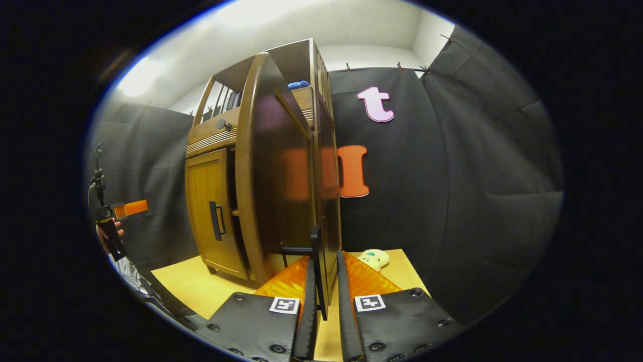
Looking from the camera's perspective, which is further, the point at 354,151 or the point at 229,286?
the point at 354,151

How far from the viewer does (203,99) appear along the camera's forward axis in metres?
0.556

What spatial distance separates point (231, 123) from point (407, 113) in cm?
93.9

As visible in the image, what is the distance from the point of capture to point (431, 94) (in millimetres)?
731

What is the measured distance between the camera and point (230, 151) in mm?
456

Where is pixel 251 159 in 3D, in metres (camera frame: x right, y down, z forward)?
(-0.052, -0.021, 0.108)

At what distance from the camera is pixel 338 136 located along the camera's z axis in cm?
88.8

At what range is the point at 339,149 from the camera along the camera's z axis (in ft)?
2.858

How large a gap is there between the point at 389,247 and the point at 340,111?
0.965 m

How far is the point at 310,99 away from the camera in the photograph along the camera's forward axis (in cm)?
37.9

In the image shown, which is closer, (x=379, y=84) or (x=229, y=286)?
(x=229, y=286)

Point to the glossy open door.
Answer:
(281, 176)

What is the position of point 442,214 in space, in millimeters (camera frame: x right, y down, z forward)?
(699, 197, 732)

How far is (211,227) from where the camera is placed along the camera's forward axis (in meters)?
0.468

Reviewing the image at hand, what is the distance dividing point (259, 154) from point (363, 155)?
0.804 metres

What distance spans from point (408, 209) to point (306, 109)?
2.540ft

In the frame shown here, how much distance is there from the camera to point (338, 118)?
889 mm

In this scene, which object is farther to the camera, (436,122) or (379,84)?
(379,84)
